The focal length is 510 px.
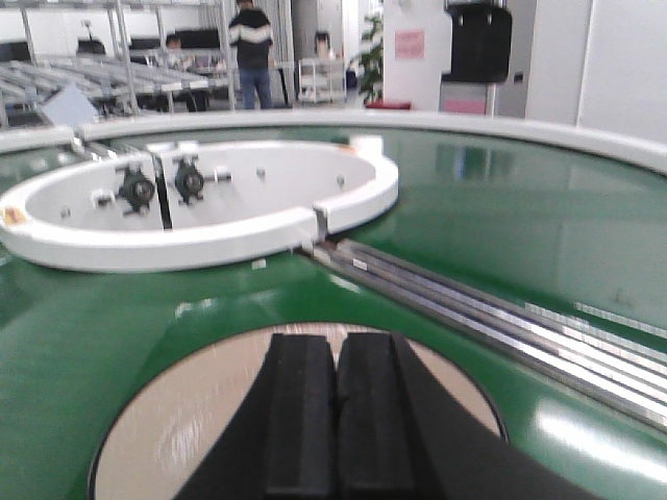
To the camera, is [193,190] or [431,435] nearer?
[431,435]

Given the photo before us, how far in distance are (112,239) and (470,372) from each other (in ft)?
1.400

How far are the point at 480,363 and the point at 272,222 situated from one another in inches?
12.65

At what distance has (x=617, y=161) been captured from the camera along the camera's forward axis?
1036mm

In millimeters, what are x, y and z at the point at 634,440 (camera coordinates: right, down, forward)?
(192, 133, 333)

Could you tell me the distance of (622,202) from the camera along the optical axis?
798 mm

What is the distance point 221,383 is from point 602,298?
14.82 inches

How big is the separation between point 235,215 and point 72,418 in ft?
2.625

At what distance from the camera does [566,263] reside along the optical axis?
0.594 metres

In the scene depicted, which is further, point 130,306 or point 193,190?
point 193,190

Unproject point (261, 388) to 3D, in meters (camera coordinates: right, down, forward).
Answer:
(-0.013, 0.028, 0.095)

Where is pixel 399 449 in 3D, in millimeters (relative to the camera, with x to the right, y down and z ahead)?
(11, 34, 83)

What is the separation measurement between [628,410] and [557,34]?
3.178 meters

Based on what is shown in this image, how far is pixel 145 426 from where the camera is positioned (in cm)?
30.9

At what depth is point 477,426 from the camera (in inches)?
3.31

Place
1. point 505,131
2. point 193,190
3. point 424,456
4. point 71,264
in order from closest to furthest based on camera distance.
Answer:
point 424,456, point 71,264, point 193,190, point 505,131

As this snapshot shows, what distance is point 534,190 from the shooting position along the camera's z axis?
0.873 meters

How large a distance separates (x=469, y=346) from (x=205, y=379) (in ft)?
0.723

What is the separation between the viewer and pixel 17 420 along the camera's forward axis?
372 millimetres

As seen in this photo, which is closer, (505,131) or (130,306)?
(130,306)

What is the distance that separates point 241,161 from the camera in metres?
1.126

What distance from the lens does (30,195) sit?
0.803 metres

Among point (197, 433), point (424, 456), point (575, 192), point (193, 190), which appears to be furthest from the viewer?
point (193, 190)
